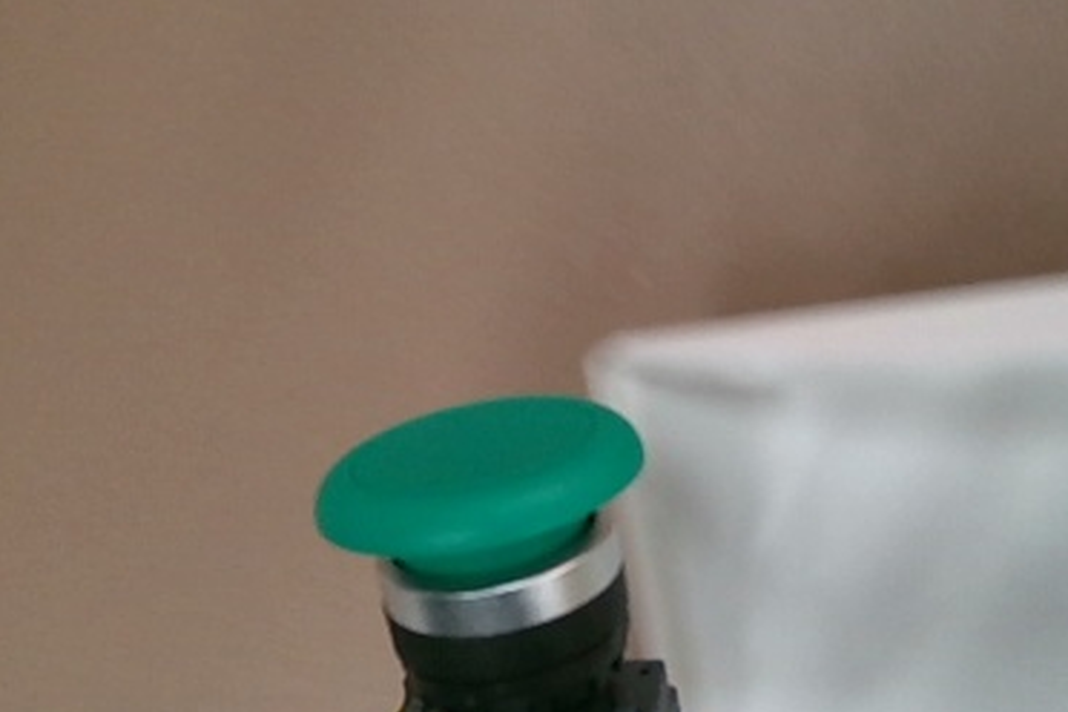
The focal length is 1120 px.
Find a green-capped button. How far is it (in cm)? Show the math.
Location: (472, 492)
Opposite edges: (321, 526), (642, 462)
Apparent size = sqrt((642 - 321)^2 + (526 - 462)^2) = 327 px
Real size: about 3.9 cm
Depth = focal length * real size / apparent size = 1120 * 3.9 / 327 = 13.4 cm
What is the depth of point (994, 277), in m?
0.27
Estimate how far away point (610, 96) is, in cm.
26.7
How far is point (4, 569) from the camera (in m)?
0.36
